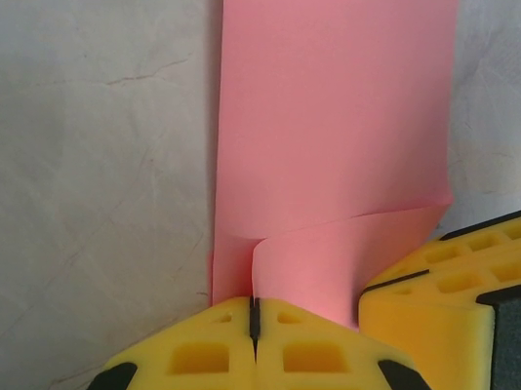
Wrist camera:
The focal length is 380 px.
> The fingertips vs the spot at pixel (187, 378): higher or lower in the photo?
higher
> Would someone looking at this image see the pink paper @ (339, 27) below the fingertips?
no
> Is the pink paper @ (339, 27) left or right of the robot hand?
right
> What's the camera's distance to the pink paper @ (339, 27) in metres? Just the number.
0.10
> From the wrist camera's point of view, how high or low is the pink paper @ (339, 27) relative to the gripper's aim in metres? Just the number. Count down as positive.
-0.06
